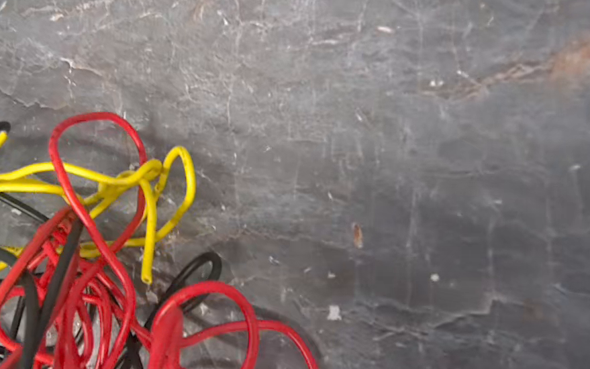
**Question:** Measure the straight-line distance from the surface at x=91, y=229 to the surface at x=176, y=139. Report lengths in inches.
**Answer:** approx. 2.3 inches

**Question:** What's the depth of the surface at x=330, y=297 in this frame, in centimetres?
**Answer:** approx. 16.4 centimetres

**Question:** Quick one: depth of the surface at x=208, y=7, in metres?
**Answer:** approx. 0.177 metres

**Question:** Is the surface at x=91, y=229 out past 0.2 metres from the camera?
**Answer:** no

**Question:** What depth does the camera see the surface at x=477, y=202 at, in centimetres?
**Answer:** approx. 16.5 centimetres

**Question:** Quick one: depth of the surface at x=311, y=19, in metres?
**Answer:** approx. 0.174 metres

